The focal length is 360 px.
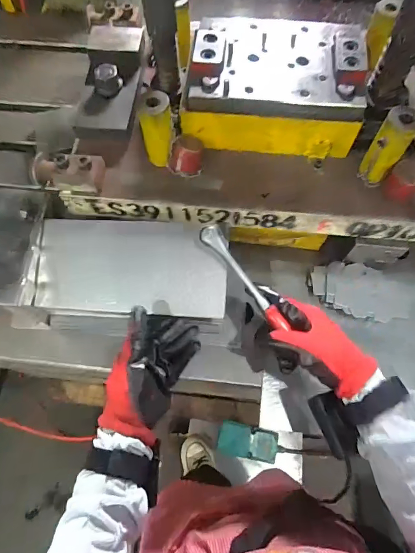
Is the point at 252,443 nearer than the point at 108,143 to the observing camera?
No

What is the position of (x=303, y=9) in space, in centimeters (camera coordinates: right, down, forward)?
(31.5, -87.5, 119.2)

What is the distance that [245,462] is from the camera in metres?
1.246

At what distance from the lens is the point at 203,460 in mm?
1183

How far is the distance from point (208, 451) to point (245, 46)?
3.734 feet

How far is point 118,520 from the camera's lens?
0.338 meters

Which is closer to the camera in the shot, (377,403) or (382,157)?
(377,403)

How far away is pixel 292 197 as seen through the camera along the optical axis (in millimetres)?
512

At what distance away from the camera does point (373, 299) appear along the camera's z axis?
0.552 m

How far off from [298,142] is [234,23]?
19.2 cm

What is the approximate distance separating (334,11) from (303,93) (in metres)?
1.001

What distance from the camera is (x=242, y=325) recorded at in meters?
0.556

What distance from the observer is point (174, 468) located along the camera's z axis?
1390 millimetres

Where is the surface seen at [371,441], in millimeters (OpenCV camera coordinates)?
(164, 165, 363)

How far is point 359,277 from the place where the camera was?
22.51 inches

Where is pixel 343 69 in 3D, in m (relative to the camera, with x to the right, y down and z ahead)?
(0.172, -0.263, 0.462)

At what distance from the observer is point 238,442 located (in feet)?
3.813

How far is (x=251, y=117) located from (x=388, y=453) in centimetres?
42.2

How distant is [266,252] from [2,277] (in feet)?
1.299

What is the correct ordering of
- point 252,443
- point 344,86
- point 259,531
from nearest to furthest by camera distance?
point 259,531 → point 344,86 → point 252,443

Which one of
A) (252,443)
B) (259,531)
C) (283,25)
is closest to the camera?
(259,531)

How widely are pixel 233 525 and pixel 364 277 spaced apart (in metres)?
0.388

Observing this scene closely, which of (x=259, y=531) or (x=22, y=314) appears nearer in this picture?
(x=259, y=531)
